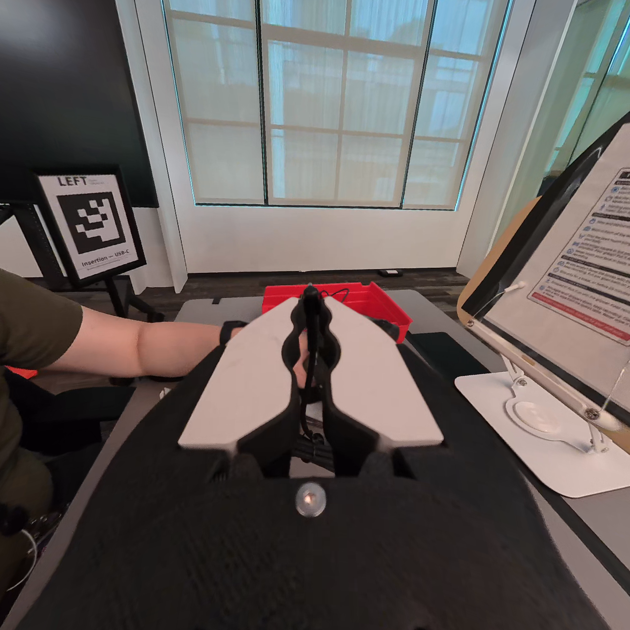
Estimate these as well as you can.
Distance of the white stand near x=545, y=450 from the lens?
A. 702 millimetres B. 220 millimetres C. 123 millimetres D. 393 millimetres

D

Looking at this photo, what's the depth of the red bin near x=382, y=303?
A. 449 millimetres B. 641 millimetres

B

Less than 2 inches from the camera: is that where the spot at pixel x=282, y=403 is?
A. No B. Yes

A

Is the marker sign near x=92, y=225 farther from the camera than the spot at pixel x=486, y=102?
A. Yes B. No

B

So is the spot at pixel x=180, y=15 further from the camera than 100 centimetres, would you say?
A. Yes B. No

A

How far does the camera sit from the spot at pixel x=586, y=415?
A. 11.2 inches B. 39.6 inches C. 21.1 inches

A

